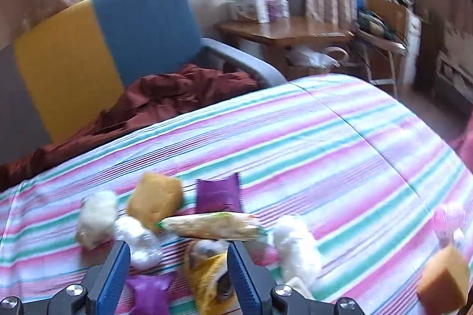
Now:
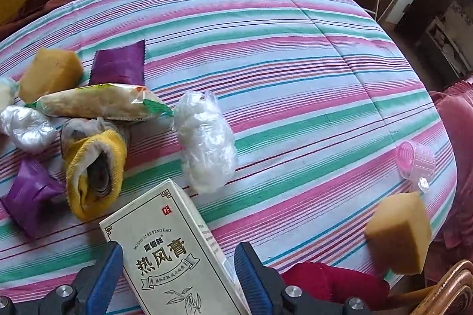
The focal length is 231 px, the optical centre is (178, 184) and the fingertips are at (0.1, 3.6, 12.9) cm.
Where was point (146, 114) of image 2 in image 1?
[257, 236]
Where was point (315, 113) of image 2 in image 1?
[368, 212]
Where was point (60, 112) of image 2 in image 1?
[184, 233]
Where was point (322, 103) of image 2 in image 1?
[372, 200]
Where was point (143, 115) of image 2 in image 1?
[255, 236]
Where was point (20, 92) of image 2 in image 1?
[128, 208]
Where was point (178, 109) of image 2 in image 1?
[277, 229]
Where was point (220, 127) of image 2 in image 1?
[311, 240]
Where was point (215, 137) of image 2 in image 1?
[309, 248]
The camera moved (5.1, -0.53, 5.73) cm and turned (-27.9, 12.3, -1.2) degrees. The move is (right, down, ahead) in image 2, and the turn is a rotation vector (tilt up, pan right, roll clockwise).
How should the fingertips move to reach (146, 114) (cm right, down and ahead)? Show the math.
Same point in image 1: (257, 236)
Lens distortion: too large to triangulate
Depth by eye ~ 15.4 cm
Right of the camera ~ -2.2 cm
Down from the camera ~ -4.9 cm
Offset = (right, down, depth) - fingertips = (-2.2, -4.9, 15.4) - (0.1, 3.6, 12.9) = (-2.3, -8.5, 2.5) cm
Is that point where the fingertips would close? no
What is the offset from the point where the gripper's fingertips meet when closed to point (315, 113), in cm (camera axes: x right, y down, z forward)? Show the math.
Same point in image 1: (368, 212)
Lens distortion: too large to triangulate
Depth by eye ~ 19.3 cm
Right of the camera ~ 13.7 cm
Down from the camera ~ -7.1 cm
Offset = (right, down, depth) - fingertips = (13.7, -7.1, 19.3) - (0.1, 3.6, 12.9) = (13.6, -10.7, 6.4) cm
Is that point where the fingertips would close? no
